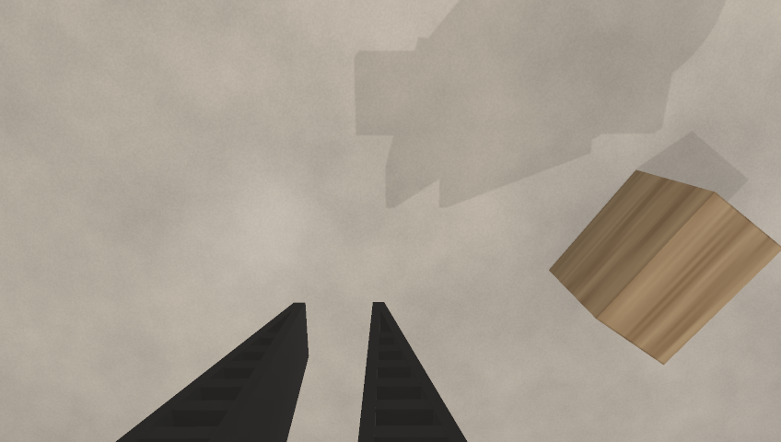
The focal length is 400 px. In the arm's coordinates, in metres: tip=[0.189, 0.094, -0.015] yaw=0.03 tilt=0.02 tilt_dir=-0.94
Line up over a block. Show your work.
Block: pixel (662, 261)
Going straight down, the gripper lands at: (356, 242)
Gap right in the image ≈ 0.099 m
Gap up in the image ≈ 0.007 m (as if seen from straight overhead; perspective puts the point's pixel below the landing spot)
Image right, in the arm's axes = (cos(yaw), sin(yaw)) = (cos(0.03), sin(0.03)) = (1.000, 0.030)
Image up, in the arm's axes = (-sin(yaw), cos(yaw)) = (-0.030, 1.000)
Move = gap right × image right + gap up × image up = 0.099 × (1.000, 0.030) + 0.007 × (-0.030, 1.000) = (0.099, 0.010) m
New position = tip + move = (0.189, 0.094) + (0.099, 0.010) = (0.288, 0.104) m
Distance to move = √(0.099² + 0.010²) = 0.100 m
Already lined up (within 0.02 m)? 0.100 ≥ 0.02, so no
